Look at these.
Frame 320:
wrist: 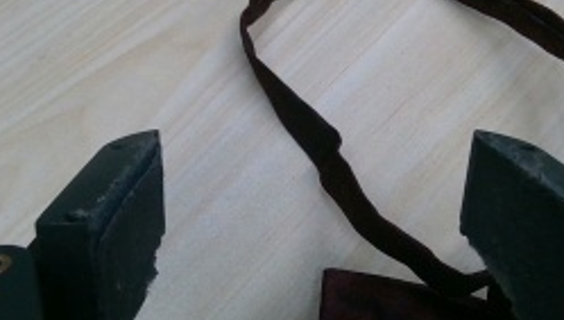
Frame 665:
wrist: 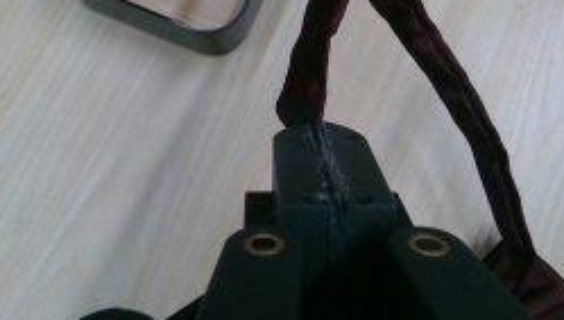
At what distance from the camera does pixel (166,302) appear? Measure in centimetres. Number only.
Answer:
22.7
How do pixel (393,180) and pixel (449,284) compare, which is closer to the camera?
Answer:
pixel (449,284)
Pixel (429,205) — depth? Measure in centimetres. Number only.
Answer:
23.7
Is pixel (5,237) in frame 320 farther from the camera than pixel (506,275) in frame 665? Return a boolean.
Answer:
False
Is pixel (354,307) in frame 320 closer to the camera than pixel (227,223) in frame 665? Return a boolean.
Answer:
True
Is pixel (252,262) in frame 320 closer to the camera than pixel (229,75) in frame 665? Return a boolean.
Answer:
True
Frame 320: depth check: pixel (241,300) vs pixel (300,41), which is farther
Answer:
pixel (300,41)
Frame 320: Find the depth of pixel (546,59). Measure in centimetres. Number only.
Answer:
18.5
